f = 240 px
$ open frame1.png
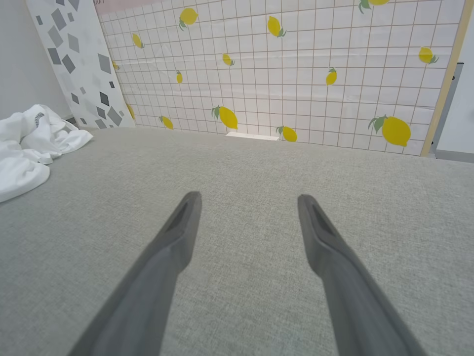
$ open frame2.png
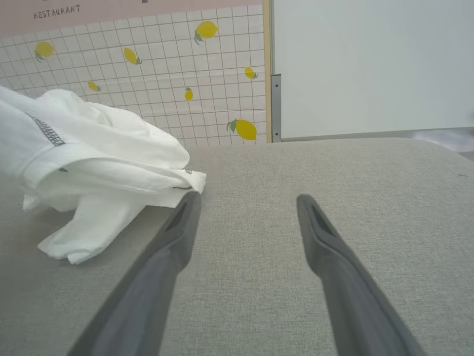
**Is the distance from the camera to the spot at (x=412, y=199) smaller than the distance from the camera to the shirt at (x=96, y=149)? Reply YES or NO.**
NO

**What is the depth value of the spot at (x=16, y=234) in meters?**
Somewhere near 0.296 m.

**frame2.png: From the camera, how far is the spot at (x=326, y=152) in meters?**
Around 0.422 m.

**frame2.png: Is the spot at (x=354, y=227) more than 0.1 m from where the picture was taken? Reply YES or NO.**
YES

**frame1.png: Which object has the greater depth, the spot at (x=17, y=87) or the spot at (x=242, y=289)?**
the spot at (x=17, y=87)

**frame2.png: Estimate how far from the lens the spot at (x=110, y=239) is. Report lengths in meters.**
It's about 0.248 m away.

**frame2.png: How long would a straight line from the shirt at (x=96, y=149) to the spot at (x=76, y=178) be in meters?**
I'd say 0.031 m.

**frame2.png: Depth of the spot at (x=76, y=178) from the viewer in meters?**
0.219 m.

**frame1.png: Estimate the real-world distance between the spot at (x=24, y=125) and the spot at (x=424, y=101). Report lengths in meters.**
~0.885 m

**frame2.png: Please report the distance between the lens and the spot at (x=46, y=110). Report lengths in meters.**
About 0.207 m.

